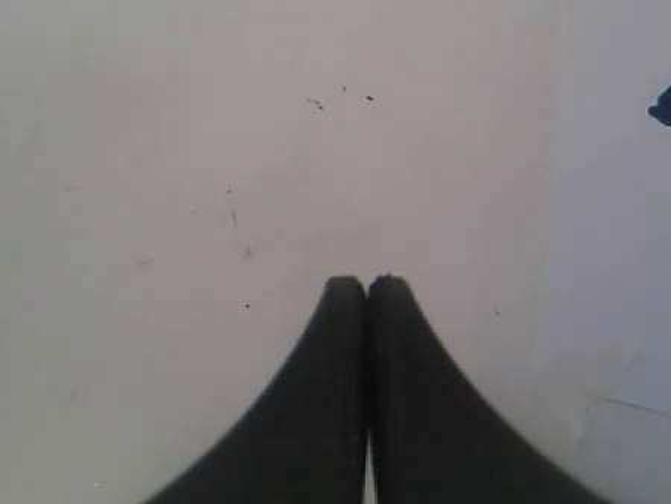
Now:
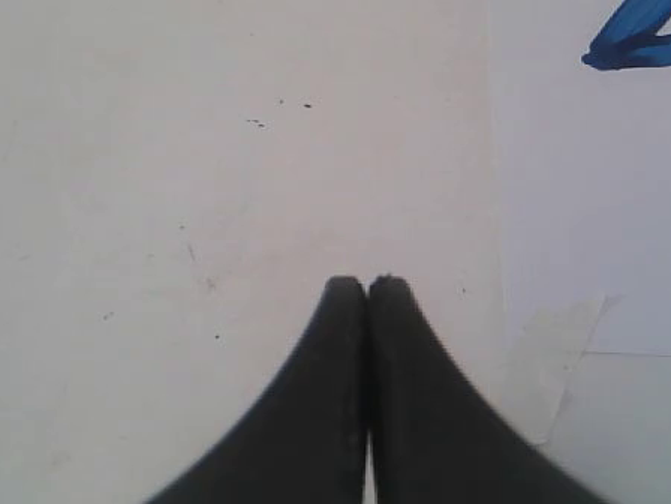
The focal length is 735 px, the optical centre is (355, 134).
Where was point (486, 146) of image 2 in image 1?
[539, 175]
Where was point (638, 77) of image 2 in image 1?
out of view
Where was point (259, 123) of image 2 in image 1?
[319, 106]
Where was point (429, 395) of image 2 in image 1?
on the gripper
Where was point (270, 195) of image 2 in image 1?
[319, 178]
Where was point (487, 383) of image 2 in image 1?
[506, 409]
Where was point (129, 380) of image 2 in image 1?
[155, 329]
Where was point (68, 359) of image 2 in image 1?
[98, 295]
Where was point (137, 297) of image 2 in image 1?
[174, 250]
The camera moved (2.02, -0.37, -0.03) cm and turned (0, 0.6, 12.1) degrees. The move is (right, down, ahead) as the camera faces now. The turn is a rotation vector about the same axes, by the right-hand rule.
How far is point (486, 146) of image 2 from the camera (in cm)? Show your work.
Same point in image 1: (539, 175)
Lens distortion: small
With the camera's turn undone = (539, 175) rotated by (0, -0.6, -12.1) degrees = (535, 136)
Disparity in x = 535 - 486 = 49 px
Pixels from centre = 535 - 355 = 180 px
Depth = (focal length * move right - pixels from centre * move ahead) / disparity = (735 * 2.02 - 180 * (-0.03)) / 49 = (1484.7 - (-5.4)) / 49 = 1490.1 / 49 = 30.4 cm
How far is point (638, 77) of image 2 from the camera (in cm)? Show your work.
Same point in image 1: out of view, so can't triangulate
Estimated depth: about 32.8 cm
